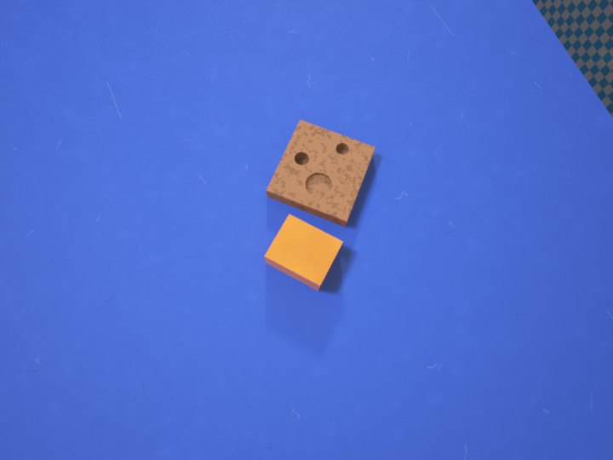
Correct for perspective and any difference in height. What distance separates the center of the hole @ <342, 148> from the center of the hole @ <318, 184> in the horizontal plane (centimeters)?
3.6 cm.
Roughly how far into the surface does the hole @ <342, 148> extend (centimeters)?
0.8 cm.
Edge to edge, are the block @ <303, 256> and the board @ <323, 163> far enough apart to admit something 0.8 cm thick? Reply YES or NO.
YES.
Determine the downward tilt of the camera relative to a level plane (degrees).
71°.
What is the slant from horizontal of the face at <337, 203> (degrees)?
0°.
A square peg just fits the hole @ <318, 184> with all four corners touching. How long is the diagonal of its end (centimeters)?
2.0 cm.
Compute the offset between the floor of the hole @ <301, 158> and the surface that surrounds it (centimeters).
0.9 cm.
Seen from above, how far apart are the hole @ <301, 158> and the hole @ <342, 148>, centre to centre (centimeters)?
3.3 cm.
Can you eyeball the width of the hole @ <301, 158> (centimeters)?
1.1 cm.
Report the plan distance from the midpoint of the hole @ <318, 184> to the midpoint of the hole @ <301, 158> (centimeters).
2.5 cm.
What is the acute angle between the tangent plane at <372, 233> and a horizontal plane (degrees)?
0°.
